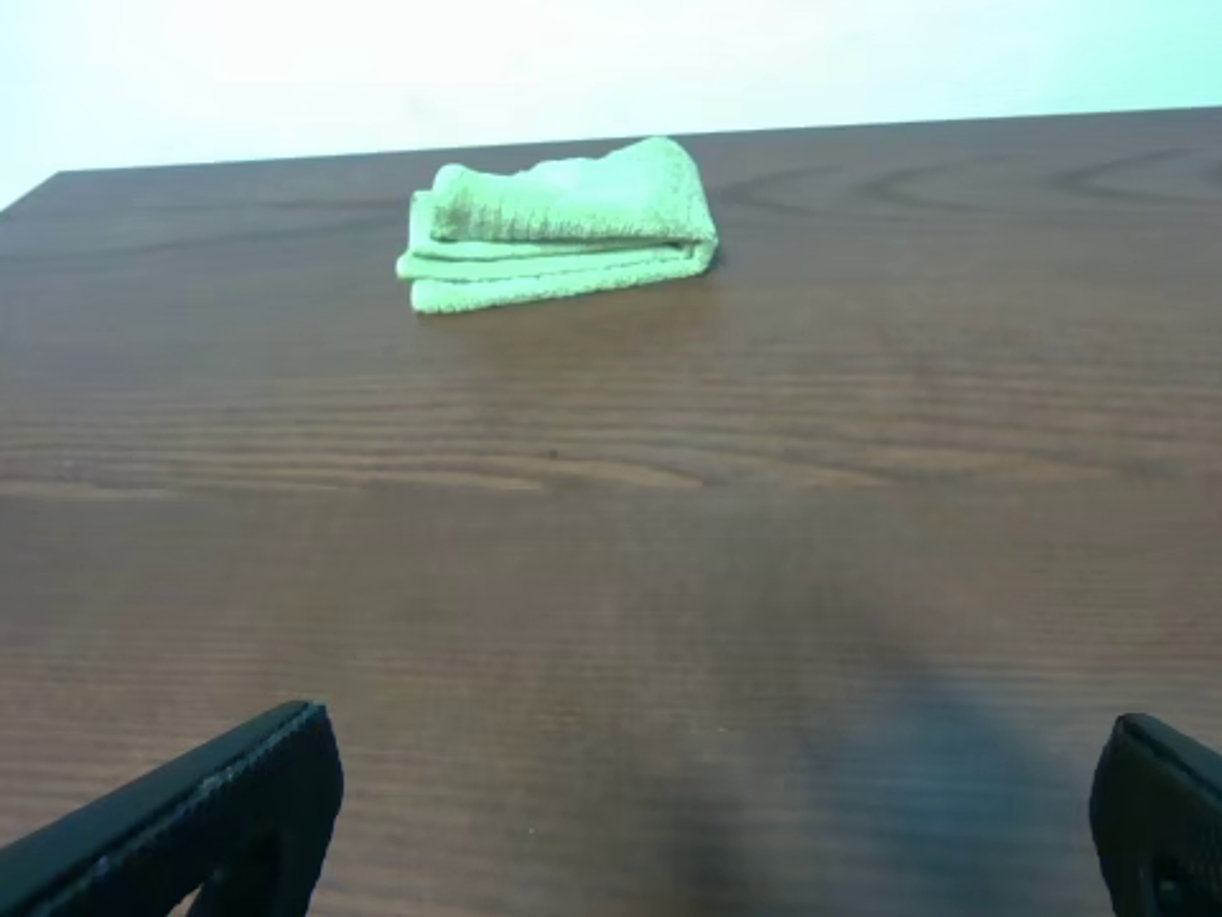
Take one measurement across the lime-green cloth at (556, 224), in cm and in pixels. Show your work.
Actual span: about 15.5 cm
Edges: (407, 245), (707, 204)
Apparent span = sqrt((707 - 407)^2 + (245 - 204)^2) = 303 px
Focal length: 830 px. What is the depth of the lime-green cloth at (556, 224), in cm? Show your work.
Distance from the camera = focal length * actual span / apparent span = 830 * 15.5 / 303 = 42.5 cm
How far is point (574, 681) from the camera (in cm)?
26.4
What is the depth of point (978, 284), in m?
0.416
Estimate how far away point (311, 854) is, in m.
0.092
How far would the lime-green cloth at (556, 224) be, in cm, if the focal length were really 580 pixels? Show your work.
Distance from the camera = focal length * actual span / apparent span = 580 * 15.5 / 303 = 29.7 cm
